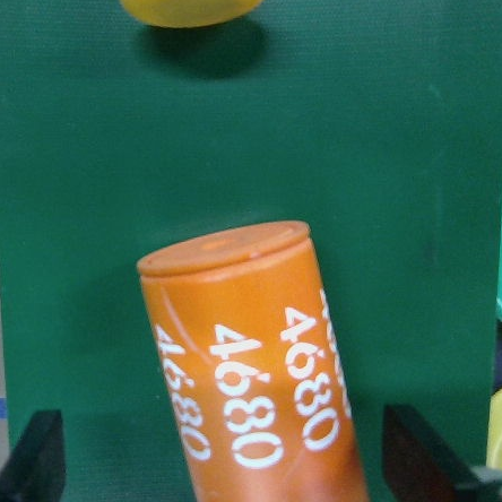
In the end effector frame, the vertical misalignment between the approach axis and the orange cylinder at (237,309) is 4 centimetres up.
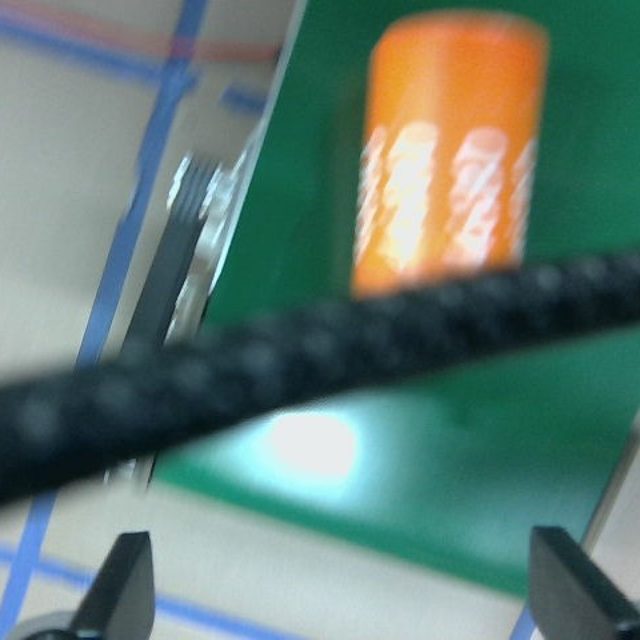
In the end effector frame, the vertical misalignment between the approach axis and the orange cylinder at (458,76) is 12 centimetres up.
